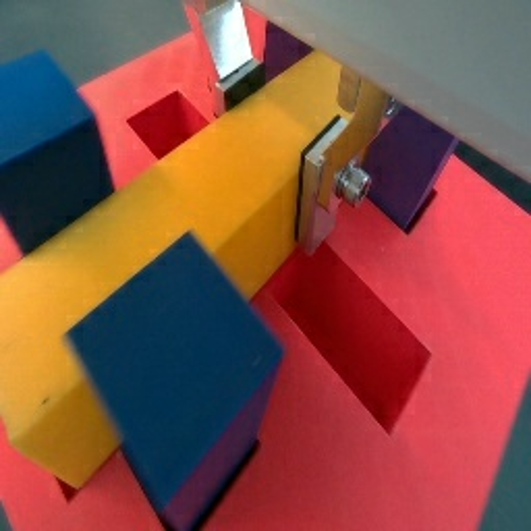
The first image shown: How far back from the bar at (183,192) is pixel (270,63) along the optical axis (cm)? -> Close to 6.9cm.
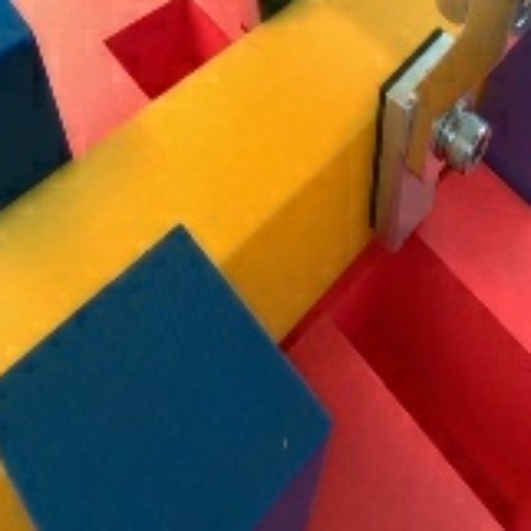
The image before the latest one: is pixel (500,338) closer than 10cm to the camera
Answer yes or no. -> no
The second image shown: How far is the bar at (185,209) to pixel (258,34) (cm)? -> About 4.4cm.
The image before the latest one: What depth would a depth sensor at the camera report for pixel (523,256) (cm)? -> Estimated at 15.9cm.
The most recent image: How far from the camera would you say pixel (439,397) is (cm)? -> Approximately 17.0cm.
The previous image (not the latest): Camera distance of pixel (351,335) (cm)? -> Roughly 16.4cm from the viewpoint.
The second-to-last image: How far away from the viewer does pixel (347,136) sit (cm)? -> It's about 11.1cm away.
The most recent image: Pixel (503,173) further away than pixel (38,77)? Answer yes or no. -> yes
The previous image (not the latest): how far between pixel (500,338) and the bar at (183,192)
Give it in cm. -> ~13.8cm
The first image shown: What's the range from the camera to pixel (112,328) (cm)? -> Close to 6.2cm.
